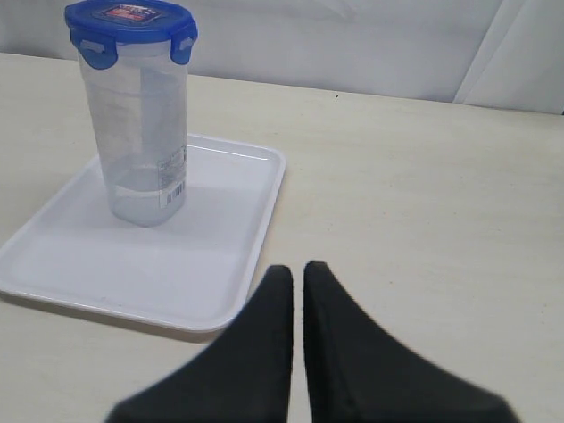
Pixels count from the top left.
Give me the range from the camera to the small barcode label located at <175, 187>.
1. 71.1 cm
2. 39.2 cm
2

quick q: the point at <333, 205> under 22 cm from the cam?
1. No
2. Yes
1

what depth is the point at <471, 112> at
1. 142.3 cm
2. 616.6 cm
3. 68.4 cm
4. 296.2 cm
3

When you look at this picture and think about how far things are from the camera, which would you say is nearer, the point at <370, 263> or the point at <476, 27>?
1. the point at <476, 27>
2. the point at <370, 263>
2

Depth estimate for the point at <528, 235>, please.
1. 20.6 cm
2. 45.1 cm
3. 99.0 cm
2

distance camera the point at <103, 202>
1. 42.0 cm
2. 28.4 cm
1

In this picture, how far from the camera is the point at <175, 250>?
1. 10.5 cm
2. 38.1 cm
3. 20.0 cm
4. 5.5 cm
2

What's the straight distance from the point at <333, 205> over to the small barcode label located at <175, 187>?
1. 16.2 cm
2. 28.8 cm
1

